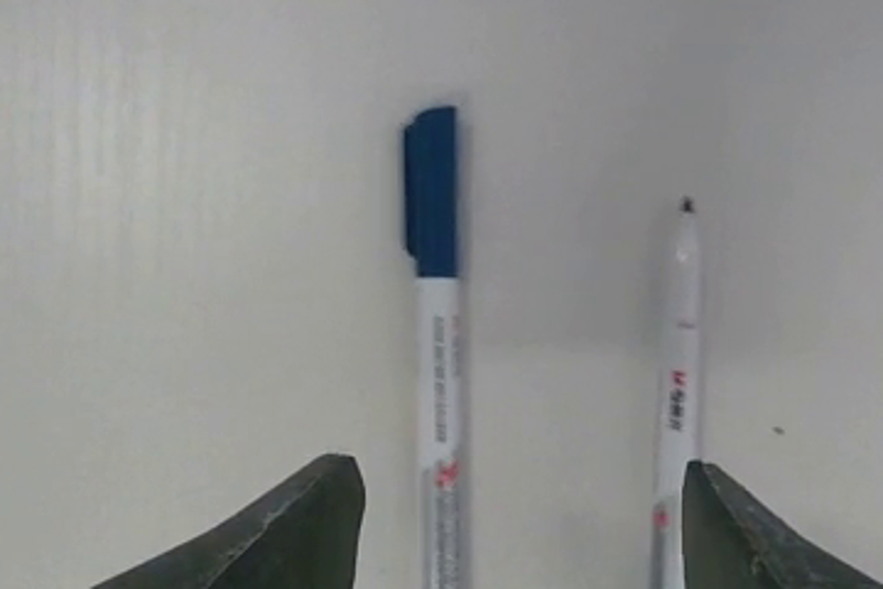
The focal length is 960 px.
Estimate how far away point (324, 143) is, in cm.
24.2
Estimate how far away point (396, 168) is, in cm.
24.3
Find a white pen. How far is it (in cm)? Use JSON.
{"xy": [678, 438], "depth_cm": 24.7}
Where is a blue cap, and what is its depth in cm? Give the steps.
Position in the image: (432, 131)
Endpoints: (430, 109), (430, 276)
Size in the image = 276 - 109 = 167 px
Physical size ≈ 4.1 cm
Depth = focal length · physical size / size in the image = 960 · 4.1 / 167 = 23.6 cm
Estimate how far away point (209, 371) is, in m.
0.240
